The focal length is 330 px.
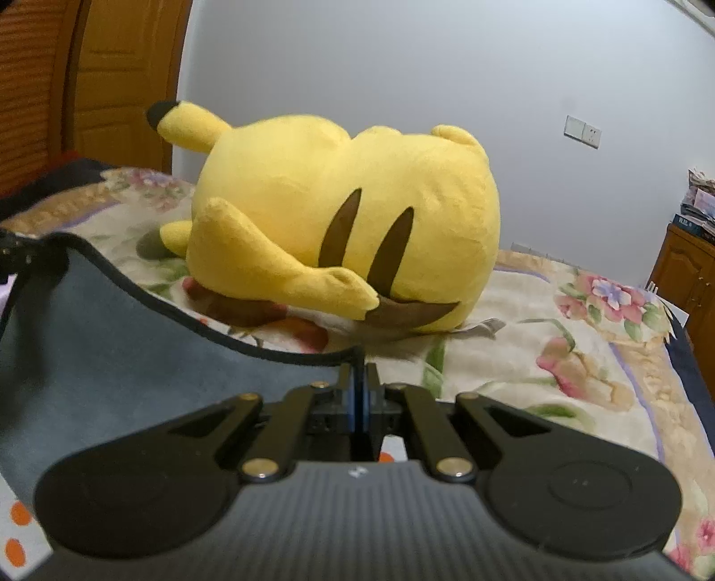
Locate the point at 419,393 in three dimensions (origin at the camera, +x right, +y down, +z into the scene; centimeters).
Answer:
(1.8, 2.9, 9.3)

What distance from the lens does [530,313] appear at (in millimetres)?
471

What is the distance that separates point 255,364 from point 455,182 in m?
0.246

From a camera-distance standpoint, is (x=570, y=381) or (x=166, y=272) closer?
(x=570, y=381)

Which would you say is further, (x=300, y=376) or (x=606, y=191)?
(x=606, y=191)

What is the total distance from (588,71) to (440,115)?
0.723 meters

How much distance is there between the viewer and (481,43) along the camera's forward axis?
3.251 ft

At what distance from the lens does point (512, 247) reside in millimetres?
1334

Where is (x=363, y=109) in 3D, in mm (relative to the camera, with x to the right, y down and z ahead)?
(17, -785, 1252)

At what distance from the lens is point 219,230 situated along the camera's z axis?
0.881 feet

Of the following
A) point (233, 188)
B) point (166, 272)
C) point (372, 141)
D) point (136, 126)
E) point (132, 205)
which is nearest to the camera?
point (233, 188)

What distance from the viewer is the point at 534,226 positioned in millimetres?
1264

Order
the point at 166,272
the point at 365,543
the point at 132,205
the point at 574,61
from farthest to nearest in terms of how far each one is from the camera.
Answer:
the point at 574,61 > the point at 132,205 > the point at 166,272 > the point at 365,543

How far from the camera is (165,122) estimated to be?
14.12 inches

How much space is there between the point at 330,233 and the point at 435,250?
10.9 centimetres

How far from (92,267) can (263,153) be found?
222 millimetres

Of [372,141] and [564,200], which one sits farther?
[564,200]

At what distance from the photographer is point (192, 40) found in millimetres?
1234

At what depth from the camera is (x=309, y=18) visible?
1.095 m

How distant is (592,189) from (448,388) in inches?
51.87

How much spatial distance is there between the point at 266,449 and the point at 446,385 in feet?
0.976

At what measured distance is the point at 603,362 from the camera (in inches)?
15.28

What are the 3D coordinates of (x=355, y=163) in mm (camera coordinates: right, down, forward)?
(-5, -143, 341)
